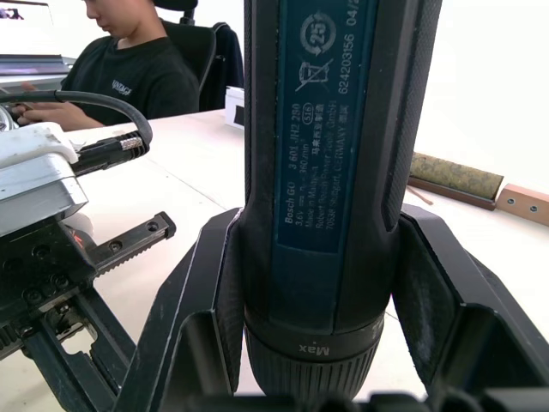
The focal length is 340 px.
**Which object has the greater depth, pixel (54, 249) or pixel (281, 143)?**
pixel (54, 249)

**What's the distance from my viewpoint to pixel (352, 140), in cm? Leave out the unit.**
6.1

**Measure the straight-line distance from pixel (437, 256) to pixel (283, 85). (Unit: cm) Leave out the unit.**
4.3

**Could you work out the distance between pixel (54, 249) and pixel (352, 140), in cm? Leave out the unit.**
13.3

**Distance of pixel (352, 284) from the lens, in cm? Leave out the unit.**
7.2

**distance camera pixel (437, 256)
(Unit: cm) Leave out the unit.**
6.3

